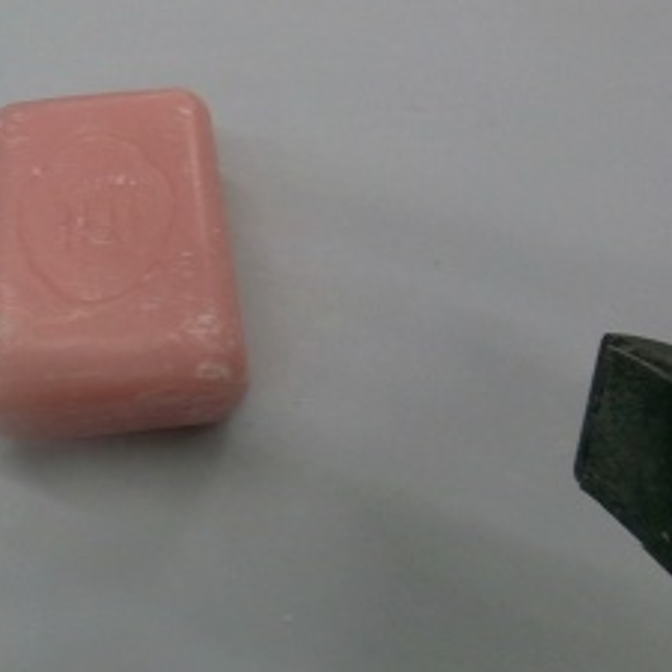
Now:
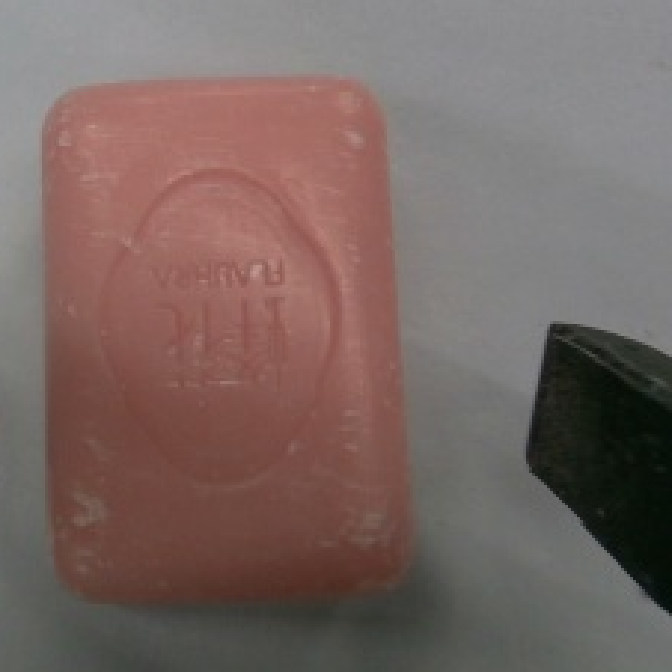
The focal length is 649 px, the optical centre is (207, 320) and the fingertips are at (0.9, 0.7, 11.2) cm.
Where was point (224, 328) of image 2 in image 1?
[98, 212]
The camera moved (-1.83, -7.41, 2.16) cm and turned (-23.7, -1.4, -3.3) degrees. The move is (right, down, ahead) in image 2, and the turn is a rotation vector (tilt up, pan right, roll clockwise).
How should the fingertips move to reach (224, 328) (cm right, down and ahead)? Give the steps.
In image 1: (98, 212)
Lens distortion: small
With the camera's turn undone = (98, 212) rotated by (23.7, 1.4, 3.3) degrees = (113, -110)
Parallax in y = -110 - 328 = -438 px
Pixels from centre = -110 - 320 = -430 px
Depth = (focal length * move down - pixels from centre * move ahead) / parallax = (649 * (-7.41) - (-430) * 2.16) / (-438) = (-4809.09 - (-928.8)) / (-438) = -3880.29 / (-438) = 8.9 cm
Right of the camera = (x - centre x) * depth / focal length = (224 - 207) * 8.9 / 649 = 0.2 cm
Down from the camera = (y - centre y) * depth / focal length = (328 - 320) * 8.9 / 649 = 0.1 cm
Offset = (right, down, depth) - fingertips = (0.2, 0.1, 8.9) - (0.9, 0.7, 11.2) = (-0.7, -0.6, -2.3) cm
Between the fingers? maybe
